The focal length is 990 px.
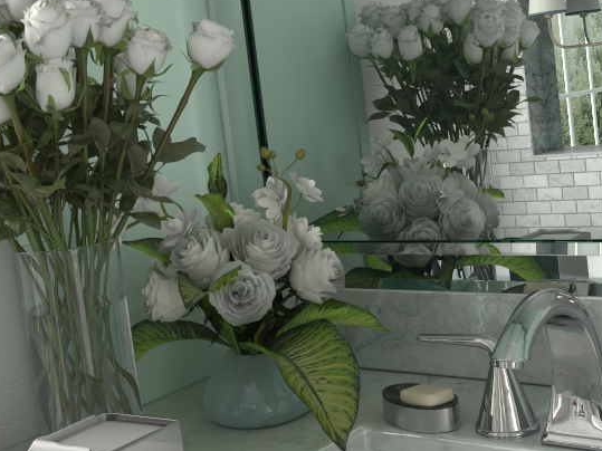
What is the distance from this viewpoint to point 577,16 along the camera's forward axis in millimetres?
1319

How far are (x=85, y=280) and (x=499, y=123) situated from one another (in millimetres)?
625

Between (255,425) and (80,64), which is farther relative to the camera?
(255,425)

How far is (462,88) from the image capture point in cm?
145

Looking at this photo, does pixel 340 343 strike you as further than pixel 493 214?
No

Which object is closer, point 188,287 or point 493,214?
point 188,287

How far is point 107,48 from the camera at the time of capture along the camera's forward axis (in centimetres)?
117

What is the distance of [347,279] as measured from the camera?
1.62 metres

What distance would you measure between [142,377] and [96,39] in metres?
0.63

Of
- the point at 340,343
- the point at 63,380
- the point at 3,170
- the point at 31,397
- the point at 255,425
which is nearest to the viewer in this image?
the point at 3,170

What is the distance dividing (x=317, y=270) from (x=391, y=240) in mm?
236

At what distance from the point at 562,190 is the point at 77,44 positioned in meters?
0.69

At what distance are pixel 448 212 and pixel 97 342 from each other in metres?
0.57

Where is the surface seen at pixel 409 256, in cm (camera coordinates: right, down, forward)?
(17, 5, 154)

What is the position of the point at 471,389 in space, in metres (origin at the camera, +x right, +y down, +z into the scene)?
(0.25, 0.24, 1.47)

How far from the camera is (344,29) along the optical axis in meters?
1.55

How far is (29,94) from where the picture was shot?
1.12 meters

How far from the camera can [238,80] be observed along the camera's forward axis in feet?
5.54

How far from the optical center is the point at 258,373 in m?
1.41

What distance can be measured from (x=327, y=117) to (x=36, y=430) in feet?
2.17

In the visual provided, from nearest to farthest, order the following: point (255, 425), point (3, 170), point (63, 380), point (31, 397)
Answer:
point (3, 170) < point (63, 380) < point (255, 425) < point (31, 397)

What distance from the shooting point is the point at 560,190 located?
1382mm

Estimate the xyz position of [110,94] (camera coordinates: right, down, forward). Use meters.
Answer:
(-0.25, -0.17, 1.26)
